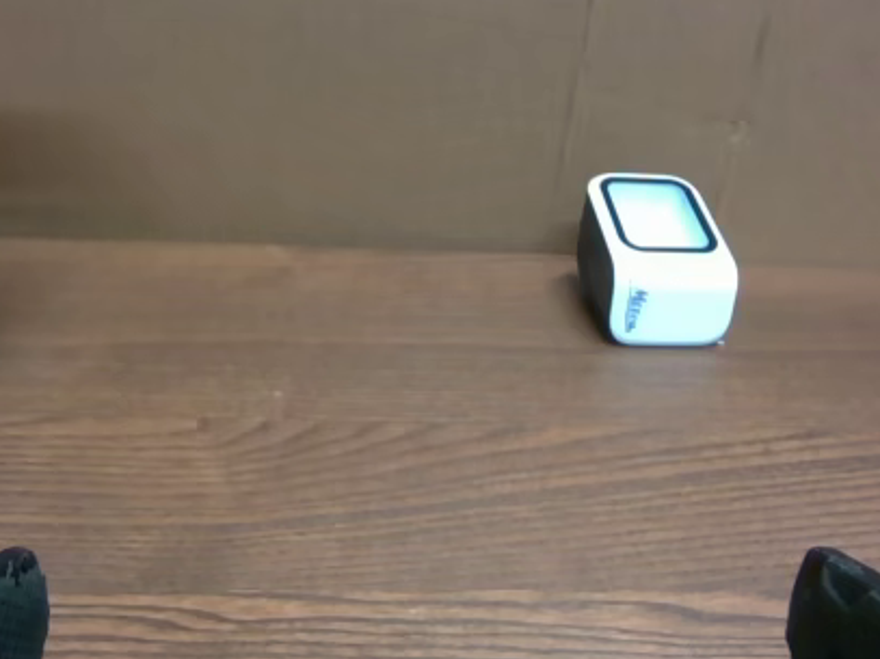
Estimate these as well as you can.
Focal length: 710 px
To pick up the white barcode scanner, how wide is it across? (Unit: millimeters) Number only.
111
Can you tell how far the white barcode scanner is from the camera? (Unit: millimeters) Number only.
475
